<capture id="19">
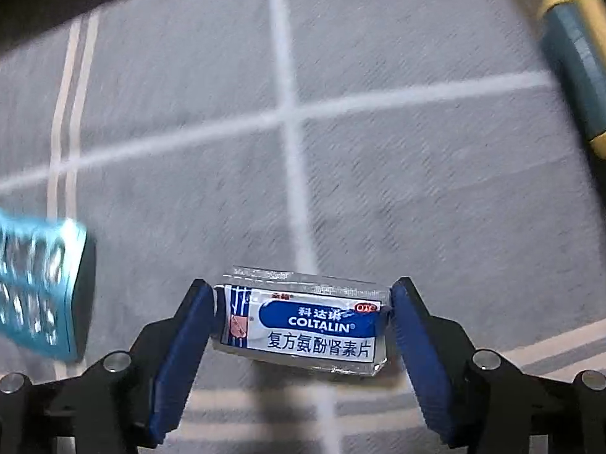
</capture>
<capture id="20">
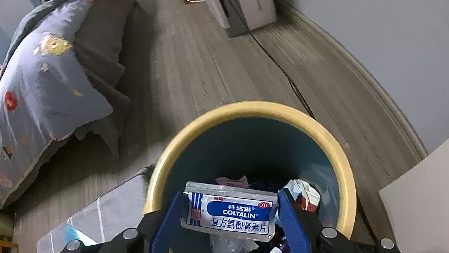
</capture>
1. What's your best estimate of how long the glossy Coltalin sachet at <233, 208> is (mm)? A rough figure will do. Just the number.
51
